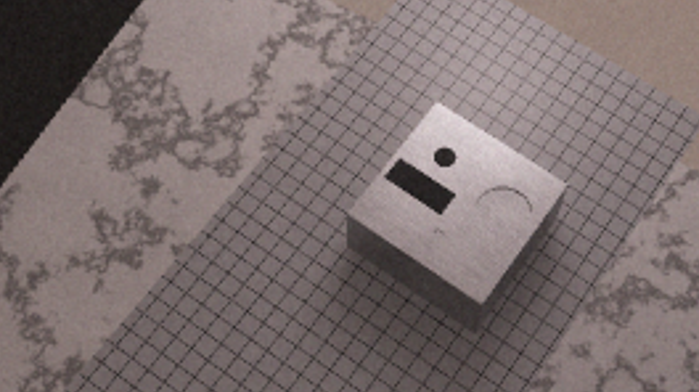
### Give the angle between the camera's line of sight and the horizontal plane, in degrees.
65

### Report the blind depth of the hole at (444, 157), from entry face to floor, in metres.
0.022

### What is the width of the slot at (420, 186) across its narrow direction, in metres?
0.025

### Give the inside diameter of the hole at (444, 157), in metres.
0.021

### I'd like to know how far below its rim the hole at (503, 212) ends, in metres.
0.004

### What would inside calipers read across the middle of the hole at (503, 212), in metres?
0.051

